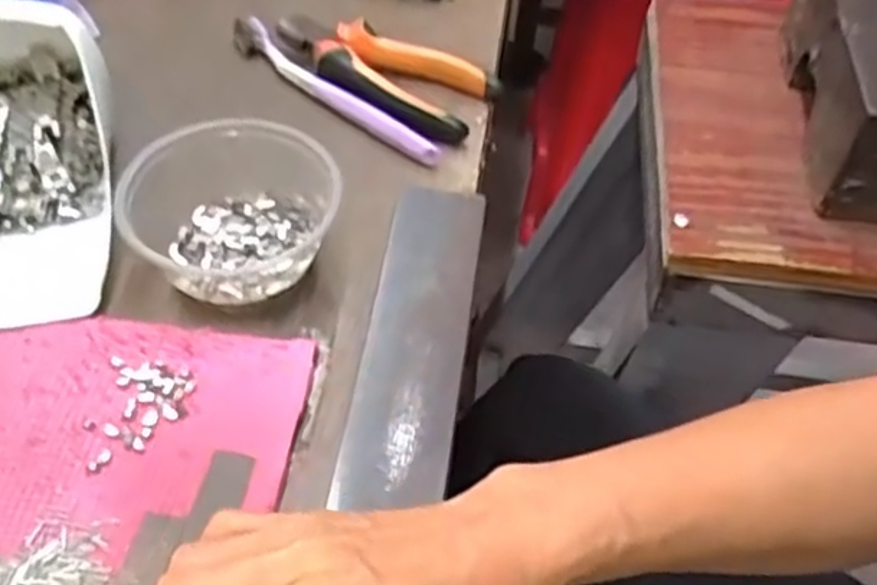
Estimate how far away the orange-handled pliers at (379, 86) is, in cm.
54.4
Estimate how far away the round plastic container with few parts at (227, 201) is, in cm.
44.3
